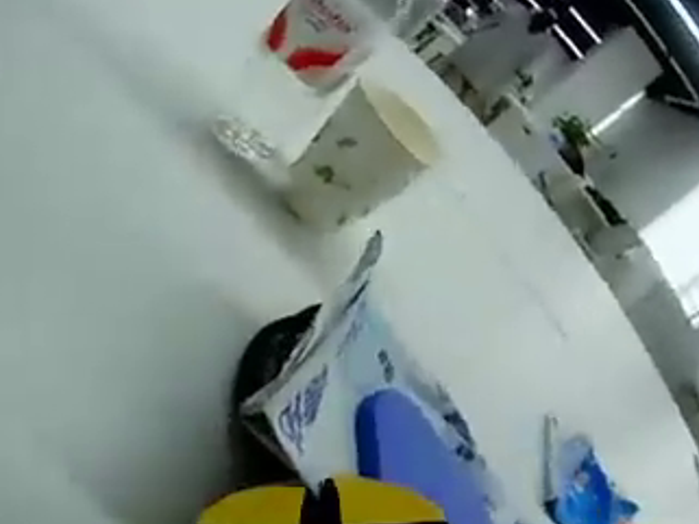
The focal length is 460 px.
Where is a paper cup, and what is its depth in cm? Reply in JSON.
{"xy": [375, 146], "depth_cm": 22.6}
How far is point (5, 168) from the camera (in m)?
0.157
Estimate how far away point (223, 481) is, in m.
0.151
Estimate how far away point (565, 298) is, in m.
0.613
